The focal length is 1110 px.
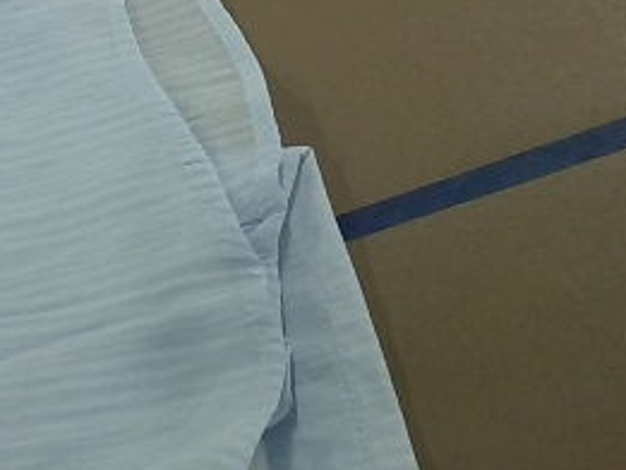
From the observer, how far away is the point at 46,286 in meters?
0.38

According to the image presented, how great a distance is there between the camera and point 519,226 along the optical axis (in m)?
0.33

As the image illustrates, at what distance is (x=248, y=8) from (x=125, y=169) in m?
0.07

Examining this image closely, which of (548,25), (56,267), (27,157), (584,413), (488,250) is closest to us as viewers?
(584,413)

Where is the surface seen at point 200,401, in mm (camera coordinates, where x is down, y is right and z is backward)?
(50, -34, -337)

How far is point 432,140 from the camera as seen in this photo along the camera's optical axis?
0.35 meters

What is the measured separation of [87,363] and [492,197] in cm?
13.9

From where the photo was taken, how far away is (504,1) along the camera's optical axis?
1.188 ft

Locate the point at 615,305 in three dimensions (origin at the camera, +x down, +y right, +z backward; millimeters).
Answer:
(19, 83, -308)

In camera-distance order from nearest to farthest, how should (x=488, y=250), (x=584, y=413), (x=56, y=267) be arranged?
1. (x=584, y=413)
2. (x=488, y=250)
3. (x=56, y=267)

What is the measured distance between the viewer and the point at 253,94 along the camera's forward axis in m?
0.38

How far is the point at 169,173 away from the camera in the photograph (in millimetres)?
377

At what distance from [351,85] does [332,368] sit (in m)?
0.10

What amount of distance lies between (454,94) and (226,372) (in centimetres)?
11.4

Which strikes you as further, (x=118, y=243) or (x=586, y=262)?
(x=118, y=243)

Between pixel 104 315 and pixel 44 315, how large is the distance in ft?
0.07

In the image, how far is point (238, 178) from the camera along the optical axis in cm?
36.7

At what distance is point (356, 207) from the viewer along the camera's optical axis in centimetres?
34.9

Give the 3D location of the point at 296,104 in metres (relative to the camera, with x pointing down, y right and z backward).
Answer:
(-0.044, -0.006, -0.374)

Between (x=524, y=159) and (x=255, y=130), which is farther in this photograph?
(x=255, y=130)

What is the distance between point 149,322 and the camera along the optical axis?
355 millimetres

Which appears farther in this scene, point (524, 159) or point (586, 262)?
point (524, 159)

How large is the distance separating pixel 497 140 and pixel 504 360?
0.07 meters
